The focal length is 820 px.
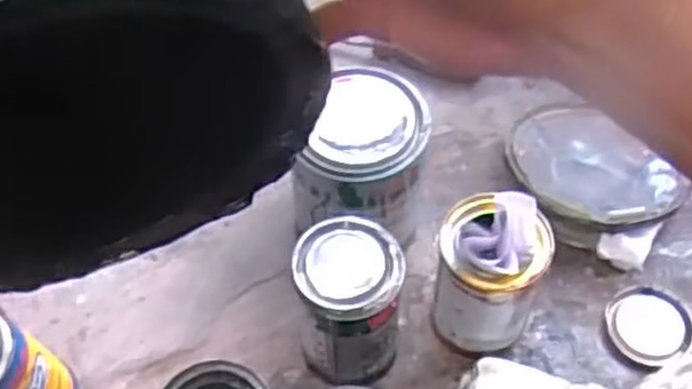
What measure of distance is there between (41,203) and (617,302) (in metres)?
0.494

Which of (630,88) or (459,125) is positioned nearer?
(630,88)

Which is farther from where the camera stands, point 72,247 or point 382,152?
point 382,152

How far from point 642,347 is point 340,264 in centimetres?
25.8

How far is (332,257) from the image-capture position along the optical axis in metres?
0.532

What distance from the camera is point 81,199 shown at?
11.39 inches

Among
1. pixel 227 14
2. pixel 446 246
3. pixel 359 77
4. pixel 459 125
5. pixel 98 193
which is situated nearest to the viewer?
pixel 227 14

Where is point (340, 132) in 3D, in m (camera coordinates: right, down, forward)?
(-0.004, -0.044, 0.589)

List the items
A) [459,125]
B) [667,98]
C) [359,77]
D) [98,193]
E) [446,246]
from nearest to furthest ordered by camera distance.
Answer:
[667,98], [98,193], [446,246], [359,77], [459,125]

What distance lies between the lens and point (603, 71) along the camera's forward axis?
26.1 centimetres

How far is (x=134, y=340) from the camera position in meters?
0.643

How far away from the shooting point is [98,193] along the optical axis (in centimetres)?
29.1

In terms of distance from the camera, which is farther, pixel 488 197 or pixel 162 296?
pixel 162 296

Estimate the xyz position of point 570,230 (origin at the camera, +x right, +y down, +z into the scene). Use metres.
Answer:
(0.180, 0.029, 0.668)

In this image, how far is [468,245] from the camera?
0.532 metres

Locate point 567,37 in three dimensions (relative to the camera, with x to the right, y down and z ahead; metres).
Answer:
(0.069, -0.049, 0.262)

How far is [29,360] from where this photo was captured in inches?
20.93

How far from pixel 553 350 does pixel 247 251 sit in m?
0.258

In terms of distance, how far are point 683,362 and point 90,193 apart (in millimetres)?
484

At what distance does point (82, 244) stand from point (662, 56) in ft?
0.681

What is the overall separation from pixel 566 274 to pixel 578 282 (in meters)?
0.011

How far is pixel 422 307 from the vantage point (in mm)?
654

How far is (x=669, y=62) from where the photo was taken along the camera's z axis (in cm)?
24.4
